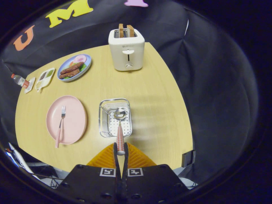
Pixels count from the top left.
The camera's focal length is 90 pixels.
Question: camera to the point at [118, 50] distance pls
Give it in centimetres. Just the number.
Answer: 25.4

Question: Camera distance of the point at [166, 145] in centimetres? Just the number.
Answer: 25.8

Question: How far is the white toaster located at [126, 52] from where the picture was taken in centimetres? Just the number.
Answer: 26.1

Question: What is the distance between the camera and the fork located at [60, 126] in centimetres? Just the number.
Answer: 25.3

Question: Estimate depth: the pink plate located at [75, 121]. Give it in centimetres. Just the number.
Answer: 26.8

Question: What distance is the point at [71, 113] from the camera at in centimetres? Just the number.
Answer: 28.0

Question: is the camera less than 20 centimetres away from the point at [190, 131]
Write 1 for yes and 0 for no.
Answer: 0

